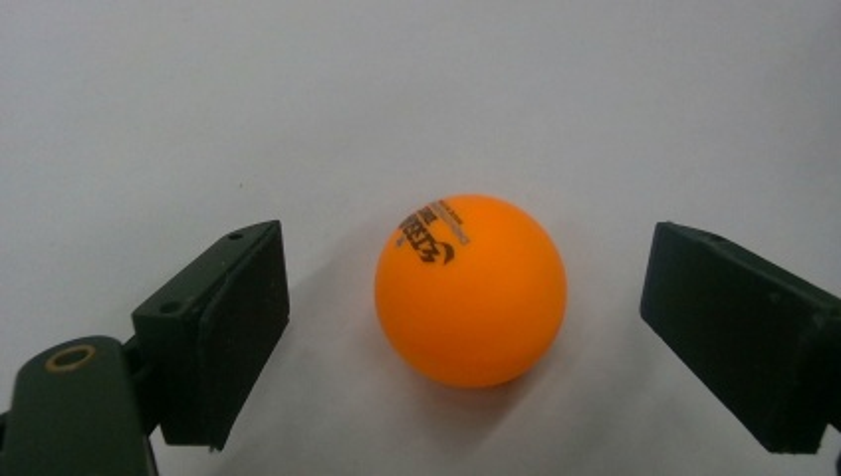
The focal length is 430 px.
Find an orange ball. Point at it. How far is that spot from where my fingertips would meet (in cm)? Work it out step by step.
Where the fingertips would meet: at (459, 245), depth ≈ 11.2 cm
Orange ball: at (471, 278), depth ≈ 7.4 cm
Forward = object depth − fingertip depth = 7.4 − 11.2 = -3.8 cm
Right of the fingertips ≈ -0.1 cm
Down from the fingertips ≈ 0.5 cm
Total distance = √(forward² + right² + down²) = √((-3.8)² + (-0.1)² + 0.5²) = 3.8 cm
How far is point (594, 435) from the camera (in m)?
0.099
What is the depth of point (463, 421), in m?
0.099
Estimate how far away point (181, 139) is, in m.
0.130
